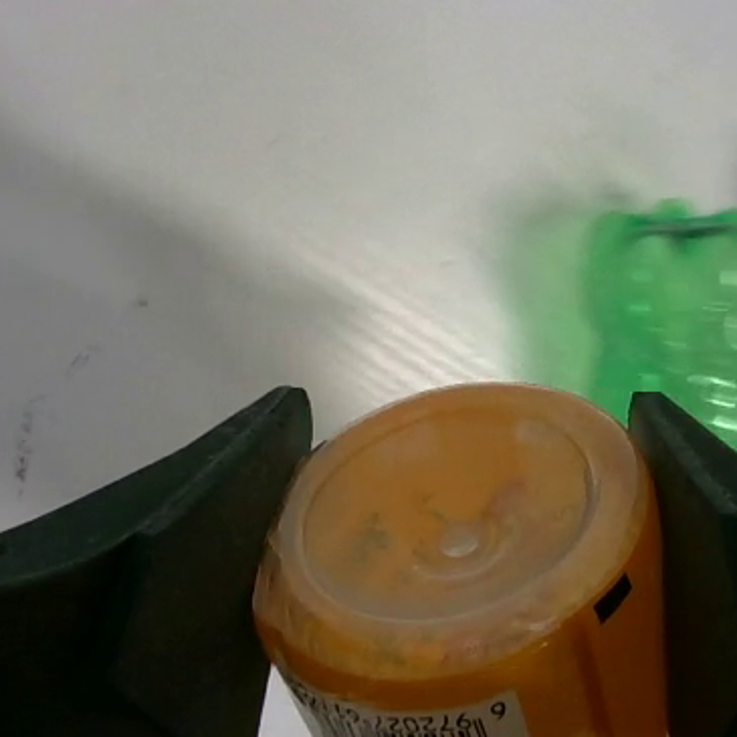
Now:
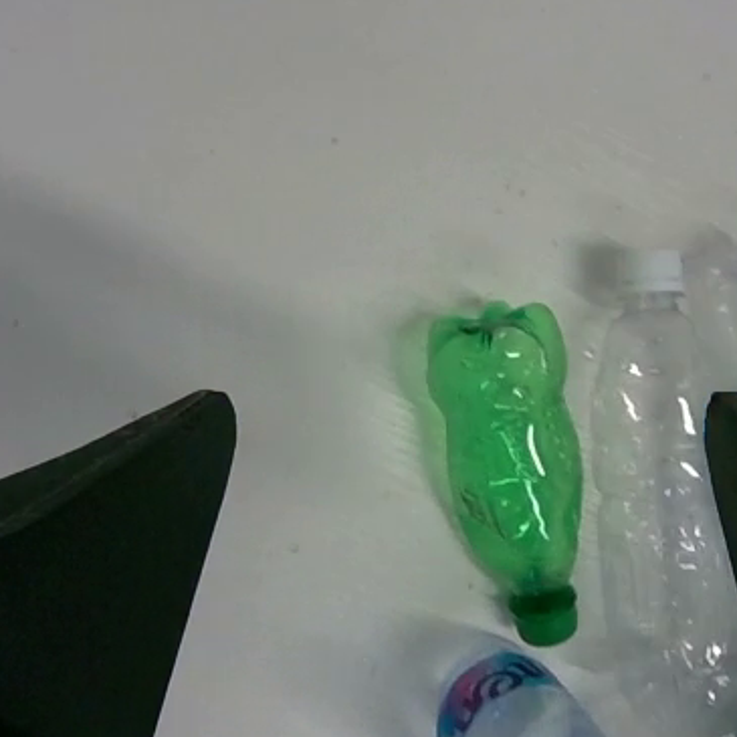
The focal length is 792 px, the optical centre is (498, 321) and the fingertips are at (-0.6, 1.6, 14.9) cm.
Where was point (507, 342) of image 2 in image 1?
[712, 251]
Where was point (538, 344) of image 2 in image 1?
out of view
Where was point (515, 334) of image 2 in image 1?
[725, 242]
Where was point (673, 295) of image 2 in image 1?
out of view
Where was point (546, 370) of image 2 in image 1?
out of view
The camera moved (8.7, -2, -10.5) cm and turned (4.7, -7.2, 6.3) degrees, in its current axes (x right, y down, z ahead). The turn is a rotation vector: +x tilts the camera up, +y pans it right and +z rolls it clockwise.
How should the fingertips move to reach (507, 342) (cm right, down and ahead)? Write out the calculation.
Match in image 1: (712, 251)
Lens distortion: small
Without the rotation = (712, 251) rotated by (-4.7, 7.2, -6.3) degrees = (816, 285)
Shift in x = 816 - 507 = 309 px
Pixels from centre = 816 - 498 = 318 px
Depth = (focal length × move right - pixels from centre × move ahead) / shift = (792 × 8.7 - 318 × (-10.5)) / 309 = (6890.4 - (-3339)) / 309 = 10229.4 / 309 = 33.1 cm
Right of the camera = (x - centre x) × depth / focal length = (507 - 498) × 33.1 / 792 = 0.4 cm
Down from the camera = (y - centre y) × depth / focal length = (342 - 321) × 33.1 / 792 = 0.9 cm
From the fingertips = (right, down, depth) - fingertips = (0.4, 0.9, 33.1) - (-0.6, 1.6, 14.9) = (1.0, -0.7, 18.2) cm
Would the fingertips close on that exact spot? no
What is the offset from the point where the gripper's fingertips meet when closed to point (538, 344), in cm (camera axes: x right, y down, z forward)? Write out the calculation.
Match in image 1: out of view, so can't triangulate
Depth ≈ 32.8 cm
Right of the camera = (x - centre x) × depth / focal length = (538 - 498) × 32.8 / 792 = 1.7 cm
Down from the camera = (y - centre y) × depth / focal length = (344 - 321) × 32.8 / 792 = 1.0 cm
From the fingertips = (right, down, depth) - fingertips = (1.7, 1.0, 32.8) - (-0.6, 1.6, 14.9) = (2.3, -0.6, 17.9) cm
Would the fingertips close on that exact spot? no
